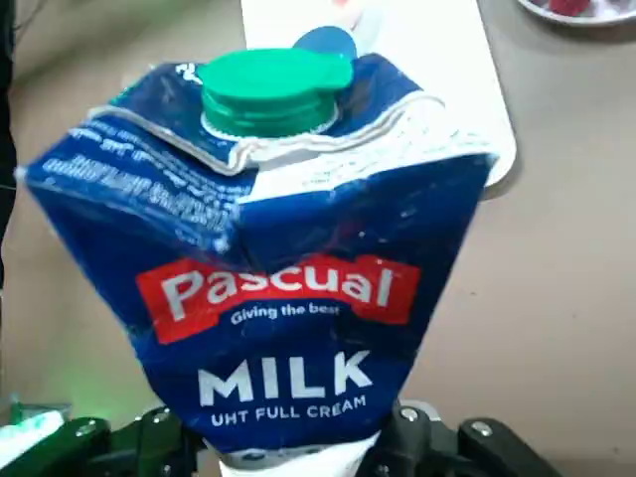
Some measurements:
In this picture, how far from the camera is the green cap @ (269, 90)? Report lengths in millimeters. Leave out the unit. 76
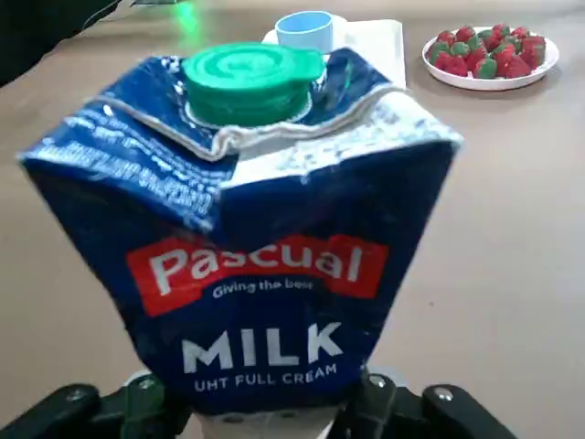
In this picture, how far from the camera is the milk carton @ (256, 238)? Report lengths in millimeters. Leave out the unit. 68
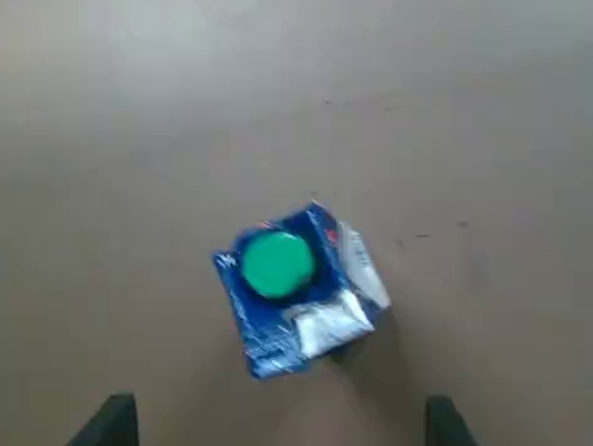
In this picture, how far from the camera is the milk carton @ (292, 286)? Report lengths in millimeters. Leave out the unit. 242
